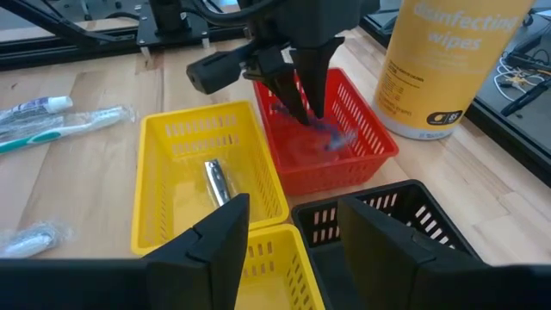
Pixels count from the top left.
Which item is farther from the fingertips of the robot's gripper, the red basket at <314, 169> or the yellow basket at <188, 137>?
The yellow basket
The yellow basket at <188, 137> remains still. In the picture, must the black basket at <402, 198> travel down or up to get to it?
Up
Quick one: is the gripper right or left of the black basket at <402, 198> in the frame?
Left
